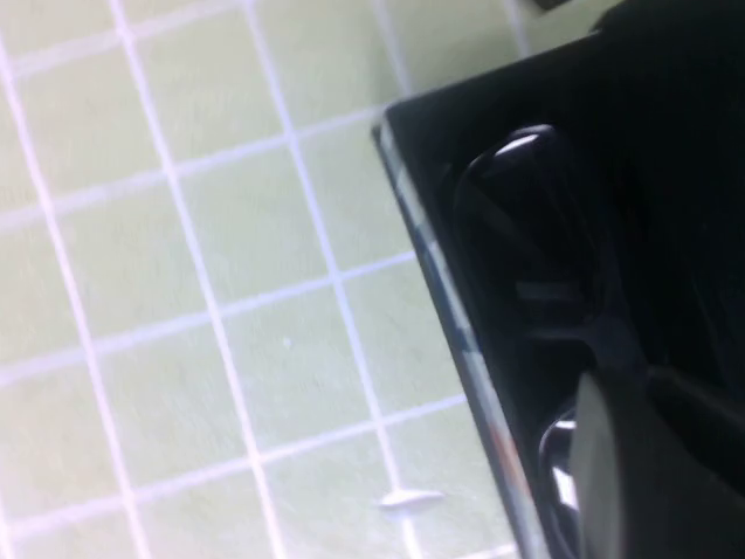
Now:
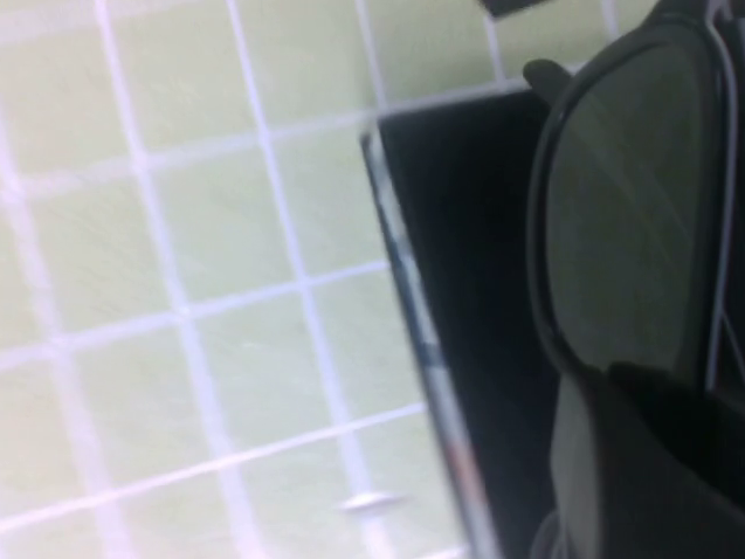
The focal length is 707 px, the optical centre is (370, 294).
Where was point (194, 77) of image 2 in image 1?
[219, 81]
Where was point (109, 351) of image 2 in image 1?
[144, 353]
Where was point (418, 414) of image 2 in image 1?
[457, 406]
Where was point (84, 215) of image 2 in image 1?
[117, 221]
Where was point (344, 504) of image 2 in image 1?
[383, 501]
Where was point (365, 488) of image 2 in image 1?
[401, 485]
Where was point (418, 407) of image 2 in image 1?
[457, 399]
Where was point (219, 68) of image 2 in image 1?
[243, 70]
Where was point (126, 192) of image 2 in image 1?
[157, 196]
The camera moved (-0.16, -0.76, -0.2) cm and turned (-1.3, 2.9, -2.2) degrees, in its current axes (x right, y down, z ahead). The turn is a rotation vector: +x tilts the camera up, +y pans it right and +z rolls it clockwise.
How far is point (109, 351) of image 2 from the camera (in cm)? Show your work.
Match in image 1: (144, 353)
Lens distortion: small
Corrected for the turn = (144, 353) rotated by (1.3, -2.9, 2.2) degrees = (102, 328)
Disparity in y = 328 - 351 = -23 px
Pixels from centre = 328 - 294 = 34 px
Depth = (focal length * move down - pixels from centre * move ahead) / disparity = (707 * (-0.76) - 34 * (-0.2)) / (-23) = (-537.32 - (-6.8)) / (-23) = -530.52 / (-23) = 23.1 cm
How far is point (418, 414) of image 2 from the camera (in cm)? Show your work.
Match in image 1: (457, 406)
Lens distortion: small
Corrected for the turn = (457, 406) rotated by (1.3, -2.9, 2.2) degrees = (417, 392)
Disparity in y = 392 - 414 = -22 px
Pixels from centre = 392 - 294 = 98 px
Depth = (focal length * move down - pixels from centre * move ahead) / disparity = (707 * (-0.76) - 98 * (-0.2)) / (-22) = (-537.32 - (-19.6)) / (-22) = -517.72 / (-22) = 23.5 cm
